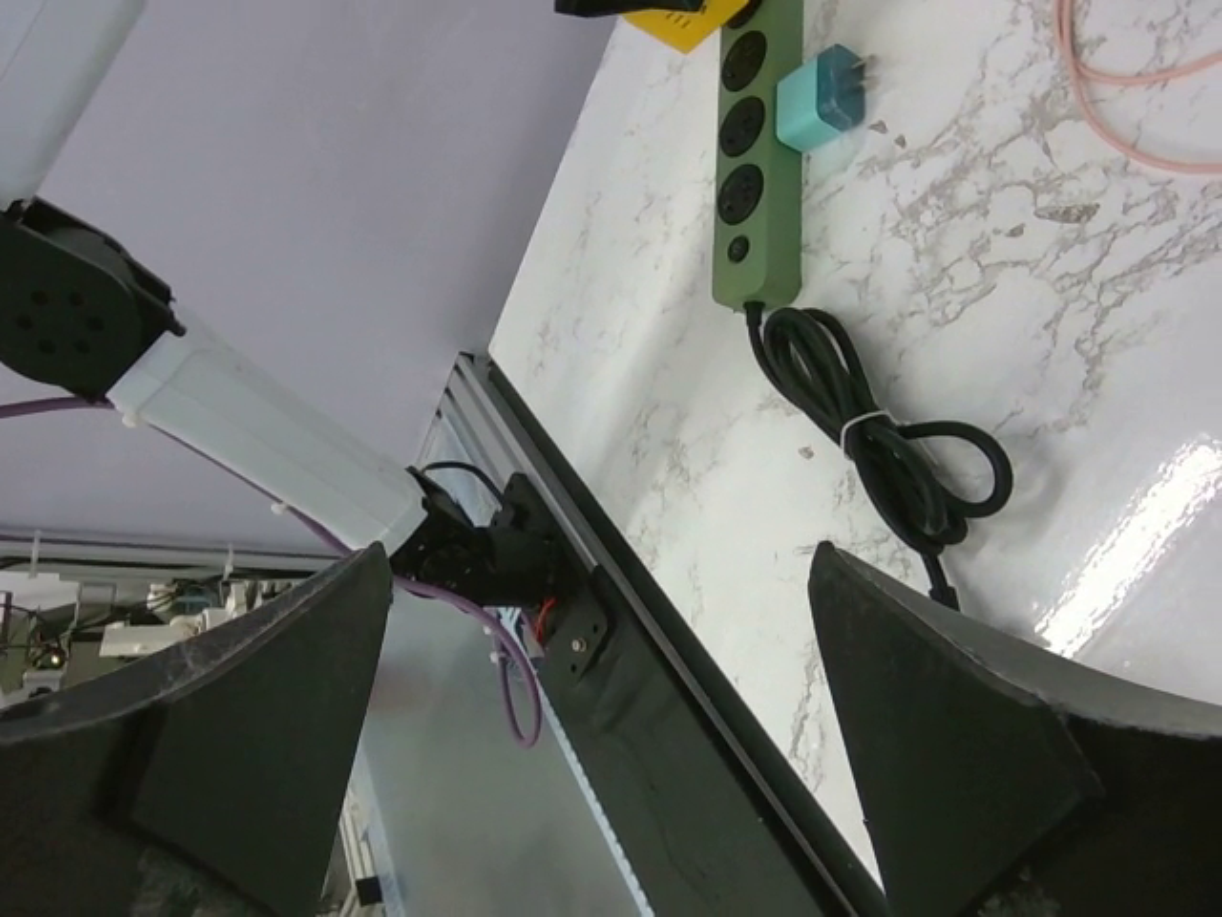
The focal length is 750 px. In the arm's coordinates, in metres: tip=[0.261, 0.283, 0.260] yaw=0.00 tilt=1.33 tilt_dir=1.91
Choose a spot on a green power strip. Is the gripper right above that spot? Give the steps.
Green power strip: pixel (757, 234)
Spot straight below the gripper: (1098, 618)
Error right in the image: about -0.129 m
Error up in the image: about 0.228 m
Image right, in the arm's axes = (cos(yaw), sin(yaw)) = (cos(0.00), sin(0.00)) = (1.000, 0.000)
Image up, in the arm's axes = (-sin(yaw), cos(yaw)) = (0.000, 1.000)
Move = error right * image right + error up * image up = -0.129 * (1.000, 0.000) + 0.228 * (0.000, 1.000) = (-0.129, 0.228) m
New position = tip + move = (0.261, 0.283) + (-0.129, 0.228) = (0.132, 0.511) m
Length of the move = sqrt((-0.129)^2 + 0.228^2) = 0.262 m
Lined up (within 0.02 m)? 0.262 >= 0.02, so no
